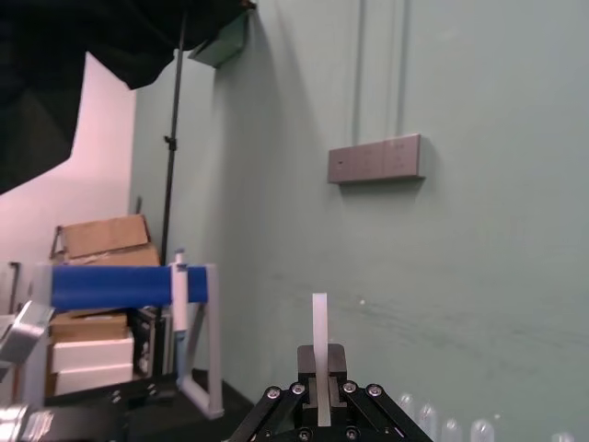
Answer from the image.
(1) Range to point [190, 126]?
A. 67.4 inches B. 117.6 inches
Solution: A
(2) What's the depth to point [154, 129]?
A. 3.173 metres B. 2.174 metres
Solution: B
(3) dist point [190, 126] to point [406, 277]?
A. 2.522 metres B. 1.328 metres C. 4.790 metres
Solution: B
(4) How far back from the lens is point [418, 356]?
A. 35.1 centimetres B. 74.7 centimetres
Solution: B
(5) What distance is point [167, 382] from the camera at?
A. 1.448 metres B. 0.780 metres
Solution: B
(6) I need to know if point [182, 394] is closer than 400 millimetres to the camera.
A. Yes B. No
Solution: B
